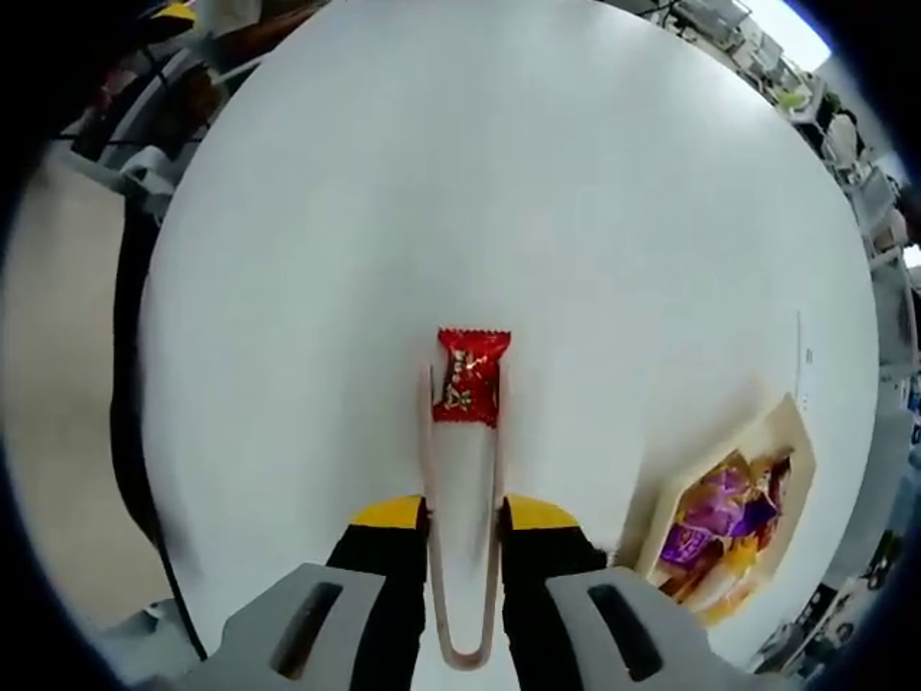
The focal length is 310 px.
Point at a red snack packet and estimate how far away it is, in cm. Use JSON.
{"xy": [475, 351], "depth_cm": 13.1}
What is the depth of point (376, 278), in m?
0.140
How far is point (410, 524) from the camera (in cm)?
7.9
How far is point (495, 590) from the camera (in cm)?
13.1
